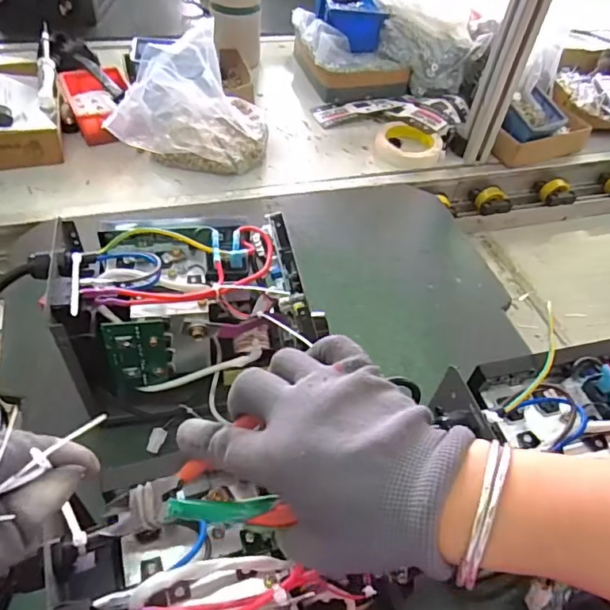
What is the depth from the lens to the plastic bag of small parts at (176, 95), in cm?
75.0
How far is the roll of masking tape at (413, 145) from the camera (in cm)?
85.7
